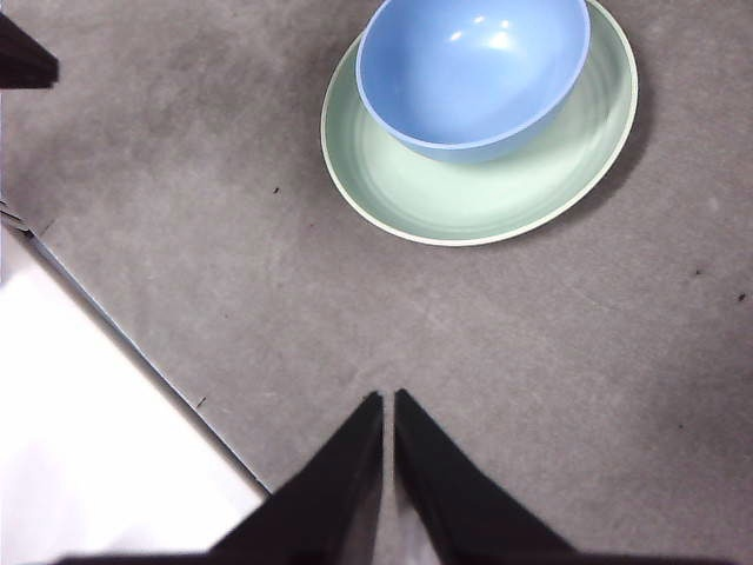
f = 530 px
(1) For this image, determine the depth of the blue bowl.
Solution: 36.3 centimetres.
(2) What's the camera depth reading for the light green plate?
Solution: 35.2 centimetres.
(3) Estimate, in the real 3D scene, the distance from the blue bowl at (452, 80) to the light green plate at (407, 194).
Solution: 8.6 centimetres.
